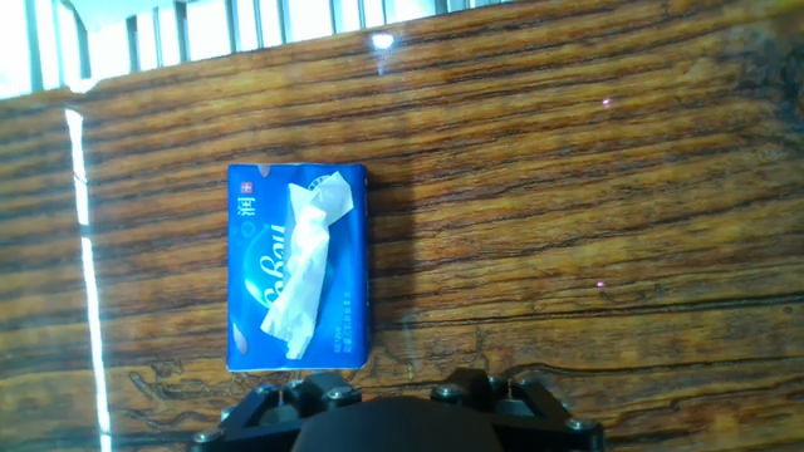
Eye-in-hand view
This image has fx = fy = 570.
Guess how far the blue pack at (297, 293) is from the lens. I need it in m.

It's about 0.372 m away.

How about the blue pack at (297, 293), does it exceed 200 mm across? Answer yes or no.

no

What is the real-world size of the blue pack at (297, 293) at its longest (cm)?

13.9 cm, roughly.

